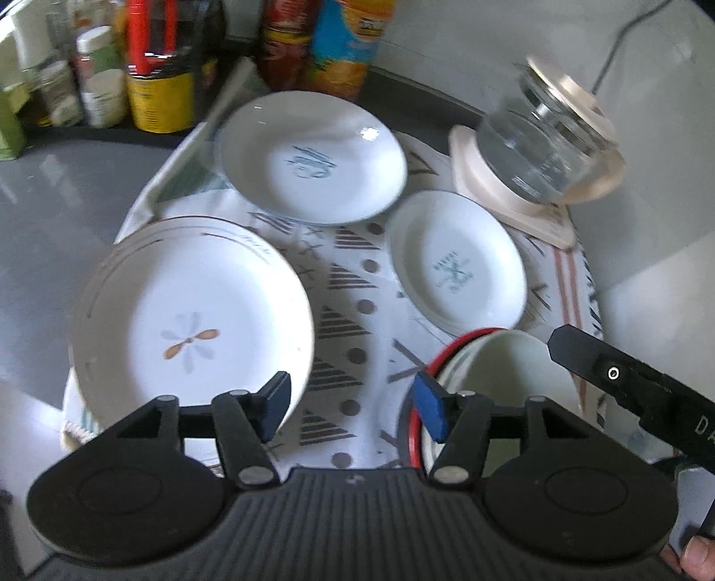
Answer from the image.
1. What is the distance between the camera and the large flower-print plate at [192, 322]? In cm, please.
24.5 cm.
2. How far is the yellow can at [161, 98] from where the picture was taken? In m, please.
0.237 m.
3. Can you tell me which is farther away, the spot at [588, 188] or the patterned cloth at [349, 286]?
The spot at [588, 188].
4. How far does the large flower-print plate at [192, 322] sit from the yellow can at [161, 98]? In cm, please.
21.8 cm.
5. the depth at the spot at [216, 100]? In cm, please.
27.5 cm.
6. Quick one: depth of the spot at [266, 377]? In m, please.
0.244 m.
